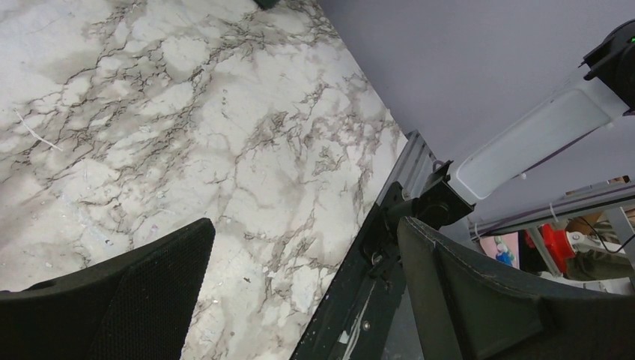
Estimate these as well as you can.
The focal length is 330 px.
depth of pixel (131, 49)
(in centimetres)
33.6 centimetres.
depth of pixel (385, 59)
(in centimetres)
71.4 centimetres.
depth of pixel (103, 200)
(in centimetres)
27.2 centimetres.
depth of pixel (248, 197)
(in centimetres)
37.8 centimetres.
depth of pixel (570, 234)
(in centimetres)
128.8 centimetres.
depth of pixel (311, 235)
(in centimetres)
43.0 centimetres.
